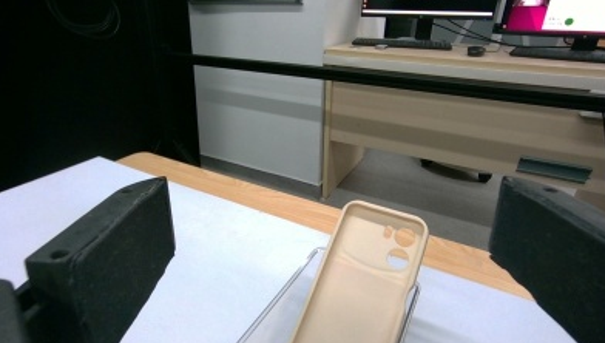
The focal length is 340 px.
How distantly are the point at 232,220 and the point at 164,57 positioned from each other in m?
1.260

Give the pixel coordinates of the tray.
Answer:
(283, 309)

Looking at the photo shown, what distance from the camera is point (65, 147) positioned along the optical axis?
138.1 cm

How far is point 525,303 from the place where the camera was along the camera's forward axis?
353mm

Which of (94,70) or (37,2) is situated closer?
(37,2)

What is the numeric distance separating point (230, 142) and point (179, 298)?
62.40 inches

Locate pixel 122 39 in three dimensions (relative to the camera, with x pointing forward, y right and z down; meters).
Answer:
(1.444, -0.785, -0.577)

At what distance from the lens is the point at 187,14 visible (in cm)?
143.0

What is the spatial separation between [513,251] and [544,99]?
98.7 cm

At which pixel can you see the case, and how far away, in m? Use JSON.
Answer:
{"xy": [360, 289], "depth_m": 0.290}

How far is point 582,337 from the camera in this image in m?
0.067

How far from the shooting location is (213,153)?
198.5cm

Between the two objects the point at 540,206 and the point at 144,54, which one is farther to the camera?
the point at 144,54

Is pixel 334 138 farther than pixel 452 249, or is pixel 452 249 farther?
pixel 334 138

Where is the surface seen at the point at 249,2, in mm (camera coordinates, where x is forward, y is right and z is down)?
(1495, -240, -763)

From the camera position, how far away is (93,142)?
146.7 cm

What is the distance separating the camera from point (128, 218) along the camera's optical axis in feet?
0.225

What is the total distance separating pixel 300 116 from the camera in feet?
5.283

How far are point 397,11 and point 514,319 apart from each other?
1.574m
